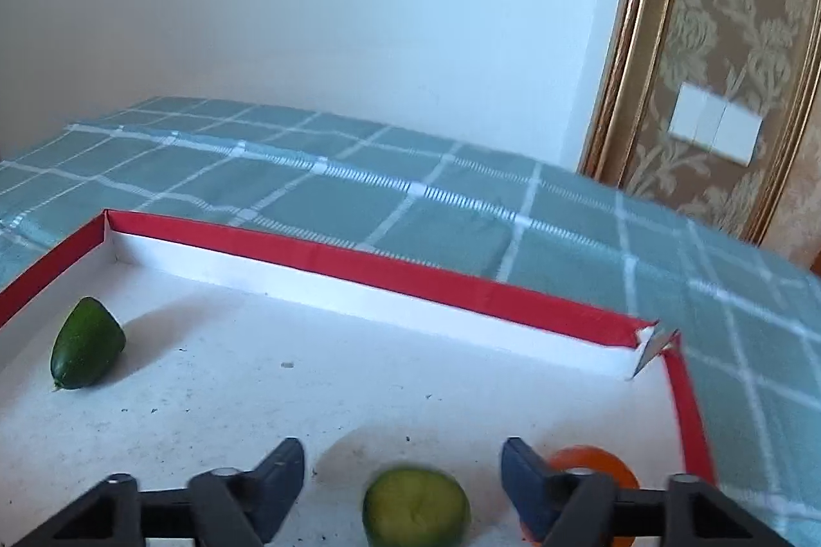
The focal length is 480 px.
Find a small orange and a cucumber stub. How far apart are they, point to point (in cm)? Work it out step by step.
Small orange: pixel (570, 457), depth ≈ 13.8 cm
Cucumber stub: pixel (413, 510), depth ≈ 13.1 cm
Difference in the image plane ≈ 5.0 cm
Depth difference = 13.8 - 13.1 = 0.7 cm
Straight-line distance = √(difference in the image plane² + depth difference²) = √(5.0² + 0.7²) = 5.0 cm
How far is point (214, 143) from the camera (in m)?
0.418
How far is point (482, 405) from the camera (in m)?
0.204
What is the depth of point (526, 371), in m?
0.223
